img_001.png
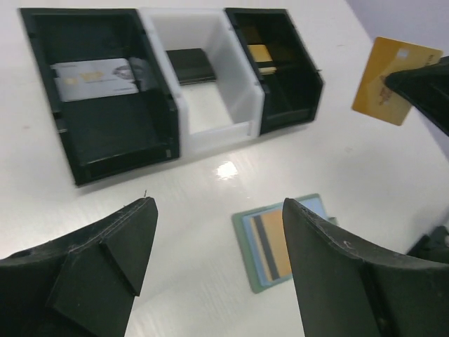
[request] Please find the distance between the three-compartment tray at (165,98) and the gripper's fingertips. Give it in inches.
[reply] 7.4
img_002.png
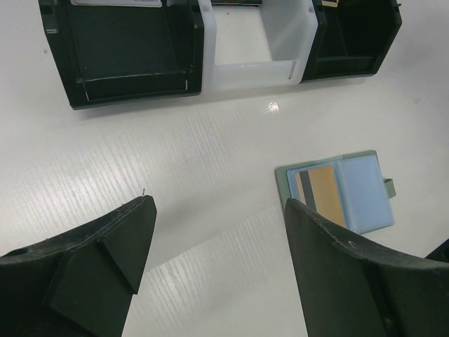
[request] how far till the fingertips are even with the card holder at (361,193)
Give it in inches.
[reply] 4.6
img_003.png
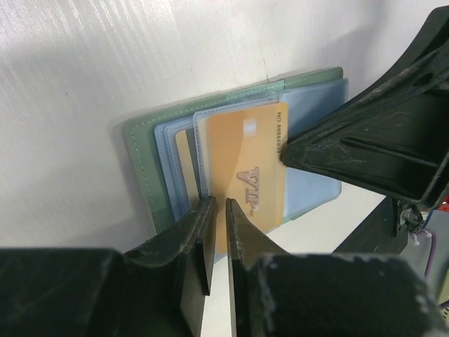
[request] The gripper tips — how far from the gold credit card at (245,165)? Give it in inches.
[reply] 1.0
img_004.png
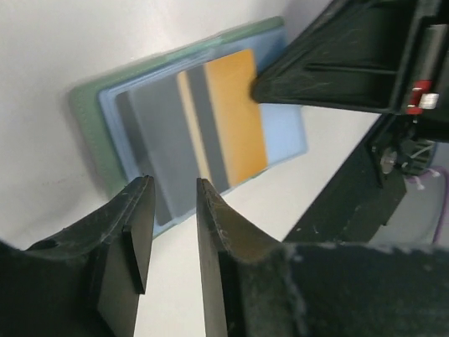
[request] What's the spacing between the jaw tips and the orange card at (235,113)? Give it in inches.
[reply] 3.1
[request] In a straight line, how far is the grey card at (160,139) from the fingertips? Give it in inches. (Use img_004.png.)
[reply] 1.7
